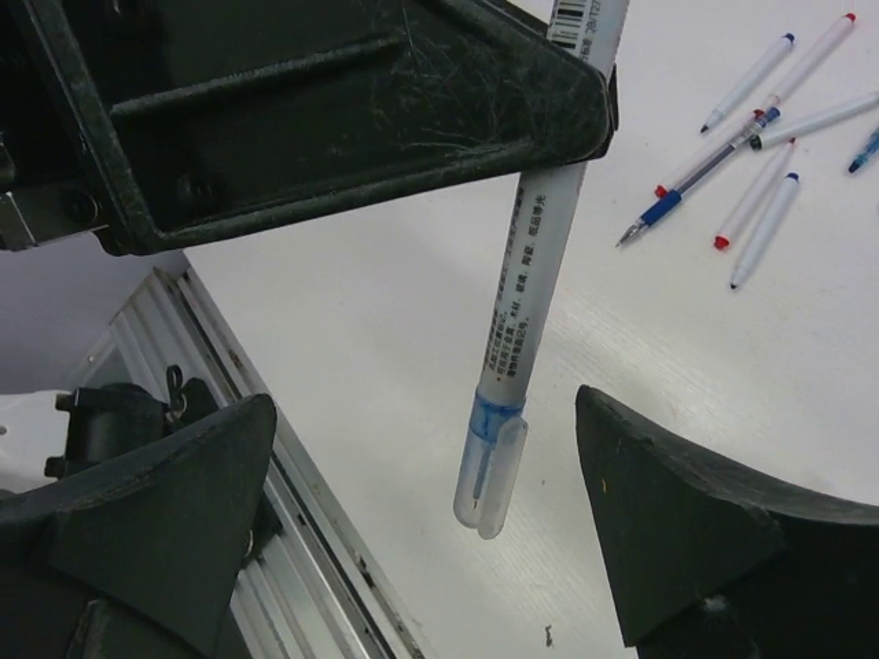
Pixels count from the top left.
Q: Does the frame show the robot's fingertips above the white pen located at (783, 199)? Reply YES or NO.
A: NO.
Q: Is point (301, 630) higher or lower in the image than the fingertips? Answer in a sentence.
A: Point (301, 630) is lower in the image.
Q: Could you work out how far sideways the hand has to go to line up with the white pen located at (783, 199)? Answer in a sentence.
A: Lining my fingers up with the white pen located at (783, 199) takes a sideways move of 8.8 inches to the right.
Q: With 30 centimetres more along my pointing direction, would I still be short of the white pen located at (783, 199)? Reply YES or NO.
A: NO
